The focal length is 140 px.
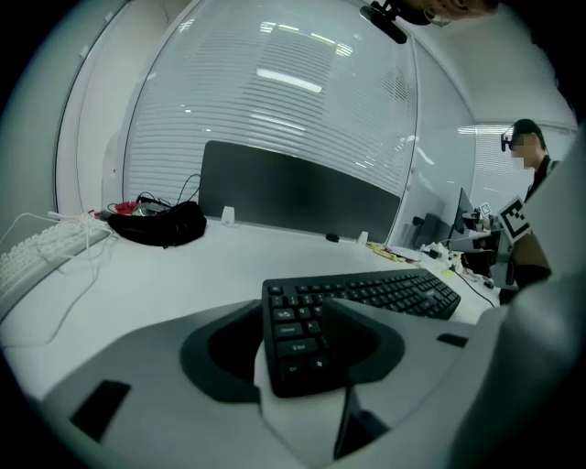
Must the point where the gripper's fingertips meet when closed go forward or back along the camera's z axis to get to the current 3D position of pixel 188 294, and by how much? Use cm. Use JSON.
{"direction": "forward", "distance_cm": 3.8}

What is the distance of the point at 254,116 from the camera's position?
1.180 ft

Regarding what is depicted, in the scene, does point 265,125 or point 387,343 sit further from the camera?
point 265,125

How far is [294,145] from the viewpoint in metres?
0.42

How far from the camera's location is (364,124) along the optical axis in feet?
1.44

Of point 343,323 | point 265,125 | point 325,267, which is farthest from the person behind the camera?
point 265,125

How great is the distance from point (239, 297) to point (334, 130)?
58.1 cm

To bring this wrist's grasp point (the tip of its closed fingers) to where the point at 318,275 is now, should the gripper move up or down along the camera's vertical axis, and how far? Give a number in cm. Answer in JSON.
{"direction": "down", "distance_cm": 3.0}

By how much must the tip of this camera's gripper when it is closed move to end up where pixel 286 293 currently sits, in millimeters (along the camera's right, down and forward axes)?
(-17, 23, 59)

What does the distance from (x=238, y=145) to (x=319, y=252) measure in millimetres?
399

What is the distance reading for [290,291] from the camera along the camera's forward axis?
0.17 m

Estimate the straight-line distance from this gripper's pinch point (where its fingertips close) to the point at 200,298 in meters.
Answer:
0.14

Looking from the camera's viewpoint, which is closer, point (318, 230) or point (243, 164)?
point (243, 164)

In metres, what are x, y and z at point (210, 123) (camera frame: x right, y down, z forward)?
(-0.268, -0.360, 0.333)

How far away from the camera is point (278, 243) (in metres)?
0.38

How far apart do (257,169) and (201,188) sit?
0.606 feet

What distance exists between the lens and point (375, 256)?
463 mm

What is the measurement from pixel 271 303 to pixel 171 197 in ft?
1.63

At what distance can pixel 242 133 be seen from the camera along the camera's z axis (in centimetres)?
37.1

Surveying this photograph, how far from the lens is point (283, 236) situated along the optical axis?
433 millimetres

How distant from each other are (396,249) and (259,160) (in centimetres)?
71.1

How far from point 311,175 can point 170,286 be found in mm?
456

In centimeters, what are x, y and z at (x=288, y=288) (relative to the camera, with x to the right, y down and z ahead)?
(-0.6, 7.3, 18.1)

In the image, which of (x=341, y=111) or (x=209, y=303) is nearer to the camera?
(x=209, y=303)

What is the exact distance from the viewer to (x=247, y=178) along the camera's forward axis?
0.40 metres

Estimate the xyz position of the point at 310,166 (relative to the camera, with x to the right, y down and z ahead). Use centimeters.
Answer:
(5.8, -22.5, 42.4)

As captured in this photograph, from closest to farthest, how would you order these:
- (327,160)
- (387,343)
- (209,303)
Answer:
(387,343), (209,303), (327,160)
